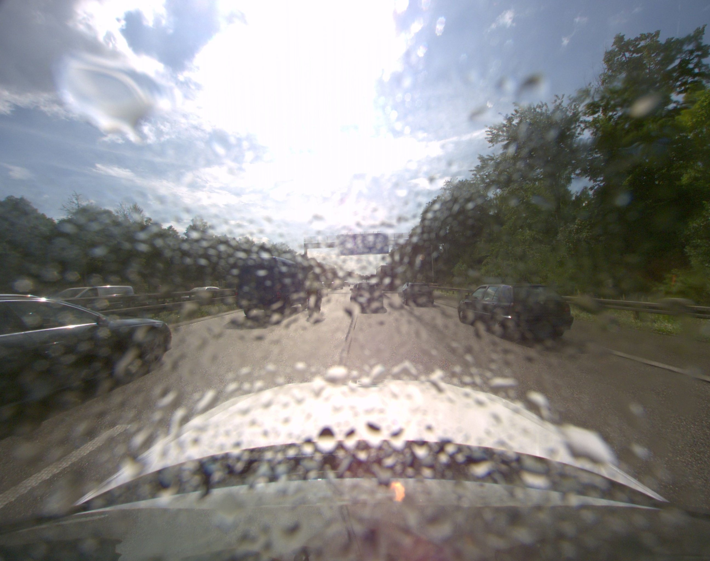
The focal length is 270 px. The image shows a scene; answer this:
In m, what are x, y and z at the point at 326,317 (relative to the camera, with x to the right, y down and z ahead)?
(-1.43, 1.61, 11.15)

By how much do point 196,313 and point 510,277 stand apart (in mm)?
21337

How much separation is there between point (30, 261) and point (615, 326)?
77653mm

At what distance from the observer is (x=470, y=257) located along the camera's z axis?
3564cm

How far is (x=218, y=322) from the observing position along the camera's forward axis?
10.3 metres

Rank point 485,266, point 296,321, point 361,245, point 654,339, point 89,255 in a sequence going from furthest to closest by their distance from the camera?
point 89,255
point 361,245
point 485,266
point 296,321
point 654,339

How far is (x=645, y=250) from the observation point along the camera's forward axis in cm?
1311

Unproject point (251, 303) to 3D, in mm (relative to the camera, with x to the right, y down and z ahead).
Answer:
(-4573, 1020, 11193)

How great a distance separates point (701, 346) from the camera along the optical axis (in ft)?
18.8

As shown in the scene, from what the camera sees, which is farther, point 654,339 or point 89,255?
point 89,255

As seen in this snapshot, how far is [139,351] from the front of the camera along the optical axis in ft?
14.8

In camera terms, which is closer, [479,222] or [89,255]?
[479,222]

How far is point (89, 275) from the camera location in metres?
57.6

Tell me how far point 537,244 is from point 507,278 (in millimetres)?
4111

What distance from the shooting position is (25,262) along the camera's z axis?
4784cm

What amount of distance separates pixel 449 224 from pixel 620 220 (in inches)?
1175

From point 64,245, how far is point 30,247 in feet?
41.0

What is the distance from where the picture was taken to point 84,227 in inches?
1735

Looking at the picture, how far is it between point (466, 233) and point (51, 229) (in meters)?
80.9

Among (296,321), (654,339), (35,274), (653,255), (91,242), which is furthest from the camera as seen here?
(35,274)

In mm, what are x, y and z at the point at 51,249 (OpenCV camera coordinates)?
(-63507, -5867, 54599)

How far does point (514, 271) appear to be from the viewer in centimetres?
2092
